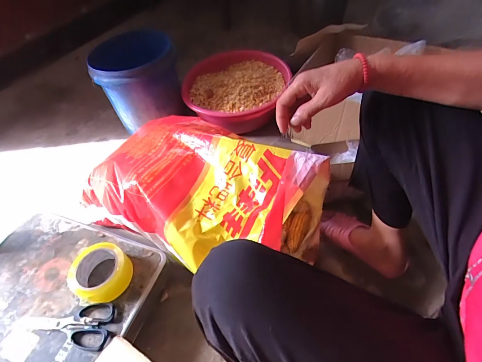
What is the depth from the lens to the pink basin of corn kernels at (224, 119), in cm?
104.9
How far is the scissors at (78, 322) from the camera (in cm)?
58.0
